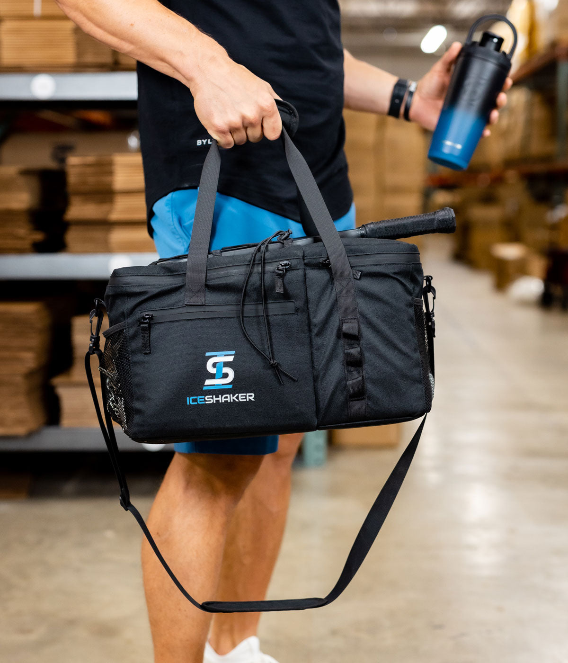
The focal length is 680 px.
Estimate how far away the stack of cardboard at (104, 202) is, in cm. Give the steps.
Opposite edges: (113, 154), (113, 251)
True size ≈ 28.4 cm
Size in the image = 251 − 154 = 97 px
Distance = focal length × true size ÷ size in the image = 680 × 28.4 ÷ 97 = 199.1 cm
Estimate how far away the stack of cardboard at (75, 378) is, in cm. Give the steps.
Opposite edges: (73, 317), (78, 427)
True size ≈ 32.8 cm
Size in the image = √((78 − 73)² + (427 − 317)²) = 110 px
Distance = focal length × true size ÷ size in the image = 680 × 32.8 ÷ 110 = 202.8 cm
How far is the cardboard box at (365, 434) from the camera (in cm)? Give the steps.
Opposite edges: (330, 441), (400, 435)
True size ≈ 26.0 cm
Size in the image = √((400 − 330)² + (441 − 435)²) = 70 px
Distance = focal length × true size ÷ size in the image = 680 × 26.0 ÷ 70 = 252.6 cm
